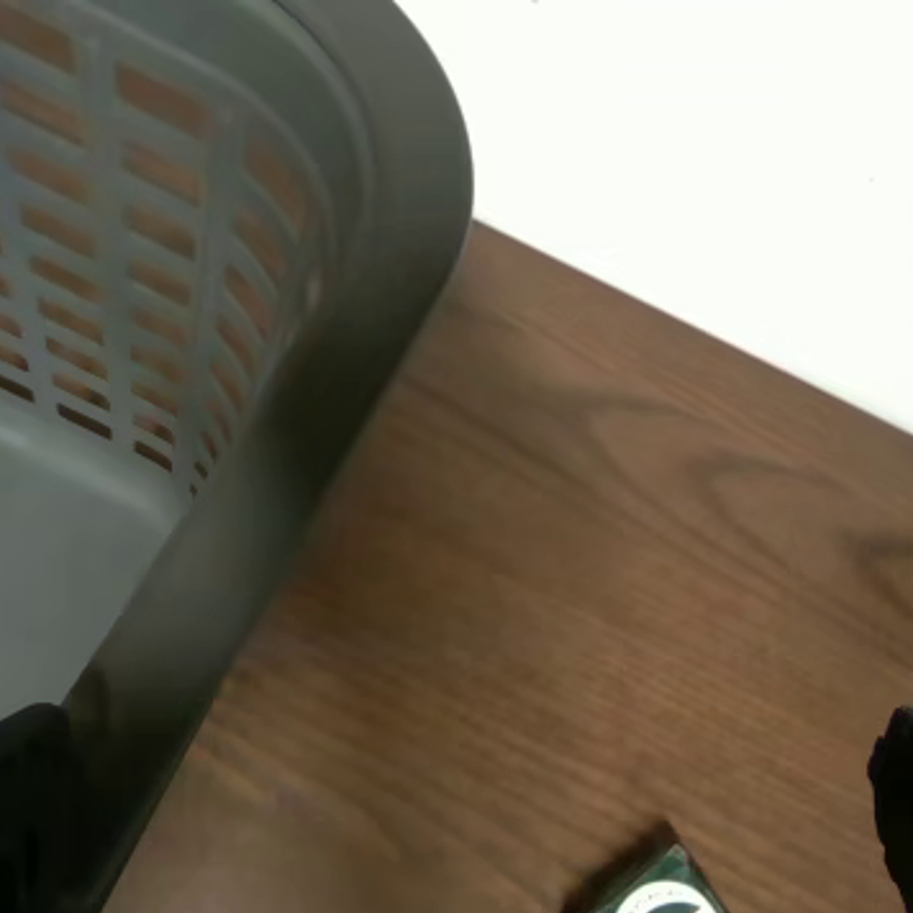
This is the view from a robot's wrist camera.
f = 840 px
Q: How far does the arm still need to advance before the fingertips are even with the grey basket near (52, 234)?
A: 7.3 in more.
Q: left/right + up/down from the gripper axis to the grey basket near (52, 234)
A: The gripper should go 5.0 in to the left and 0.9 in up.
